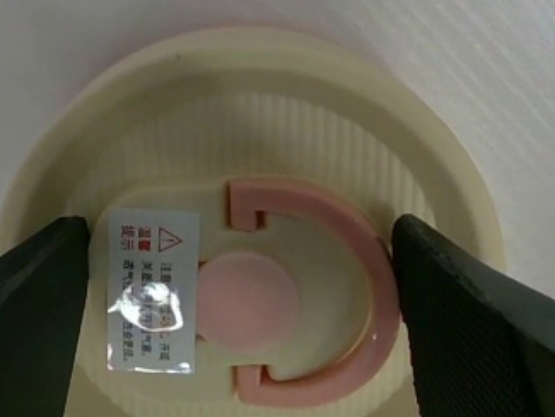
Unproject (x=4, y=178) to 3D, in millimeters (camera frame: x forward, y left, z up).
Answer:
(200, 84, 9)

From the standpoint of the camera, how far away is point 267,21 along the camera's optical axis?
0.19 metres

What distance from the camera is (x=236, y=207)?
14.0cm

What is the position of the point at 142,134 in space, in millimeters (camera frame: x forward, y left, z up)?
(138, 28, 16)

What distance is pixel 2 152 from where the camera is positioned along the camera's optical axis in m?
0.20

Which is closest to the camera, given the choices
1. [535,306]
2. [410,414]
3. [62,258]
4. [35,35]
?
[535,306]

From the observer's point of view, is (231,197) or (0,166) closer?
(231,197)

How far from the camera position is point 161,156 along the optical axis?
0.14 metres

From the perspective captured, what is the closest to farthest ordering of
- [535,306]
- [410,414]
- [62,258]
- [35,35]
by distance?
[535,306] → [62,258] → [410,414] → [35,35]

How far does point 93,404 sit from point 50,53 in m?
0.10

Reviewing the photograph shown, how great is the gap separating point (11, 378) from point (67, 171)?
0.05m

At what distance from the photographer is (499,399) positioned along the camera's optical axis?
0.09 metres

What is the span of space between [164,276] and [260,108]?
1.69 inches

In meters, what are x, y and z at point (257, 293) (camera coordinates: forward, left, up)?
(0.149, 0.005, -0.018)

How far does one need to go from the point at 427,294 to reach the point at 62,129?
80 millimetres

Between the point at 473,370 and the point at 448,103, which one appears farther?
the point at 448,103

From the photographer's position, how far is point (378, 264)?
14.5 cm

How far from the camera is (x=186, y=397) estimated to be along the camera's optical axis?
6.37 inches

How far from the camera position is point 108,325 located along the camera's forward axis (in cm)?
15.2

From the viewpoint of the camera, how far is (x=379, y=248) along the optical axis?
14.5cm

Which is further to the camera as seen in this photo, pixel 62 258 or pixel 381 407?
pixel 381 407

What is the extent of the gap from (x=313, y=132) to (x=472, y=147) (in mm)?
82

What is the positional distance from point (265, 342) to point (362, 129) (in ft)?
0.18
